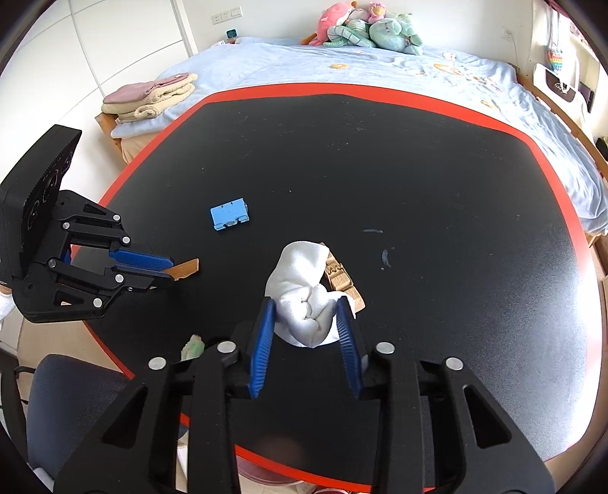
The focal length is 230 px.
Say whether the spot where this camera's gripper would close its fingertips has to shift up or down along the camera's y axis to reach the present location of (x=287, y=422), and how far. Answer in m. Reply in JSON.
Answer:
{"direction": "down", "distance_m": 0.069}

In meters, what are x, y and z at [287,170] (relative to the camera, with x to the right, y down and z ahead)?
(-0.016, -0.078, 0.230)

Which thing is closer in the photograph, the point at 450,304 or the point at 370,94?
the point at 450,304

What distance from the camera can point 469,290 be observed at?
5.43 inches

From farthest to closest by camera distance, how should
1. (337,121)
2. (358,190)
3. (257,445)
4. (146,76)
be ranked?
(146,76)
(337,121)
(358,190)
(257,445)

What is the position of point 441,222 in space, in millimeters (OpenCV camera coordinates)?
(117, -20, 173)

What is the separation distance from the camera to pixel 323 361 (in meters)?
0.131

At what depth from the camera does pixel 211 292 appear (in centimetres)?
16.6

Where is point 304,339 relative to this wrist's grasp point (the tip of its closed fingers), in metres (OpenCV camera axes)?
(-0.001, 0.009, -0.021)

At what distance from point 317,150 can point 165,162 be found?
227 millimetres

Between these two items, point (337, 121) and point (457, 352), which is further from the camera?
point (337, 121)

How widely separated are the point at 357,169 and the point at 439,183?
3.33 inches

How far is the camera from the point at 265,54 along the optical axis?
0.836 meters

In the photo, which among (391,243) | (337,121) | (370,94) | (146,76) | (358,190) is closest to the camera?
(391,243)

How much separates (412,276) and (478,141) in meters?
0.248

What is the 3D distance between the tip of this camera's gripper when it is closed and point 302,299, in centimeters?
1.9

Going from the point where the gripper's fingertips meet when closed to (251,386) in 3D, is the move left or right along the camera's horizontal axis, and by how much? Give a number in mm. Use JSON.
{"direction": "left", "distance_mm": 18}

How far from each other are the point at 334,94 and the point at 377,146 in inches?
6.69

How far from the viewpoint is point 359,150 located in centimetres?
23.4

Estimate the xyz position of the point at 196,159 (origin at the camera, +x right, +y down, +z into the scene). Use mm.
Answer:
(-142, -116, 273)

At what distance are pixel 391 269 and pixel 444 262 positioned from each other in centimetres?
4.4

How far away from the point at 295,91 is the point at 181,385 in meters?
0.441

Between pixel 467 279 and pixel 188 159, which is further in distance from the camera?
pixel 188 159

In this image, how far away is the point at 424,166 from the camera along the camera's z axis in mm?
211

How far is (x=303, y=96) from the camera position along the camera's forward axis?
1.112ft

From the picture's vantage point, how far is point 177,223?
21.2 centimetres

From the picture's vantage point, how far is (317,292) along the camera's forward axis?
0.115 meters
